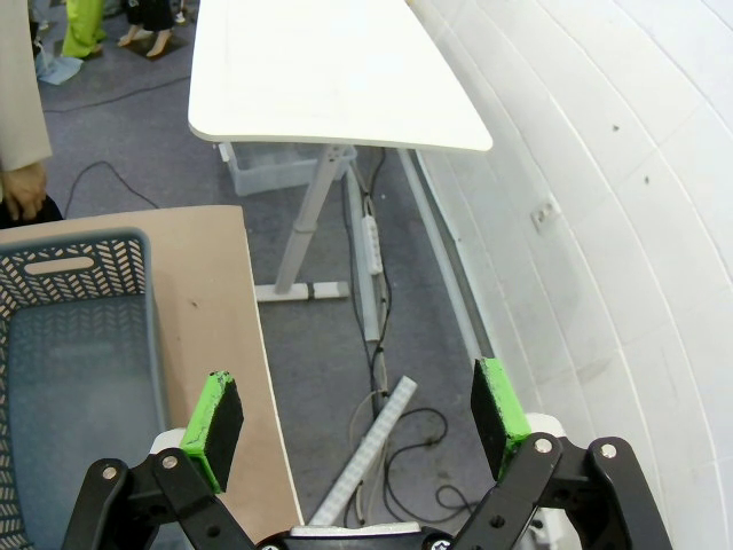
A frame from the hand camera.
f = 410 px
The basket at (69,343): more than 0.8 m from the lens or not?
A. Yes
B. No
B.
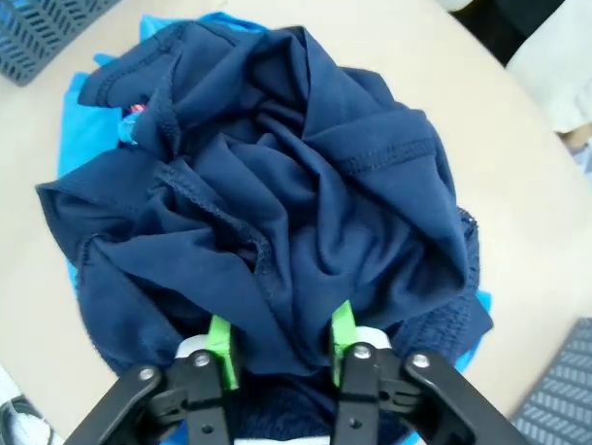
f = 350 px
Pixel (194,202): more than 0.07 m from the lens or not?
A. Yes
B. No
A.
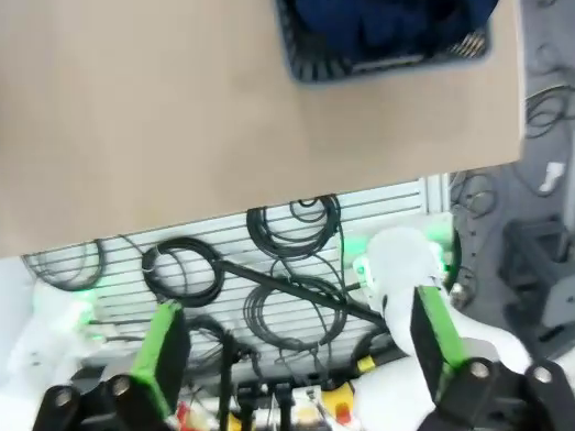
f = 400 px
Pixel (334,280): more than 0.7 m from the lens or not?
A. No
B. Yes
B.
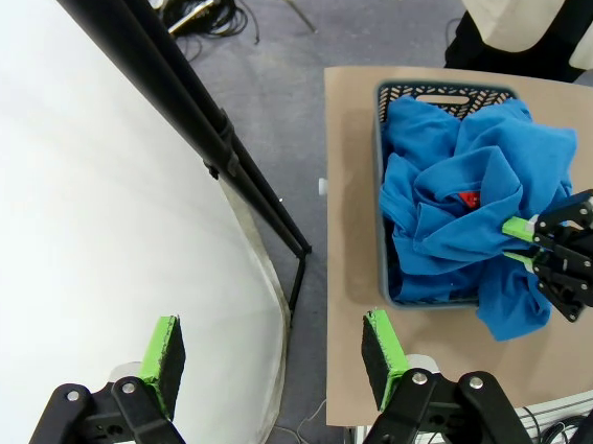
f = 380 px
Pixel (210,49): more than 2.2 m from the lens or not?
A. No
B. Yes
A.
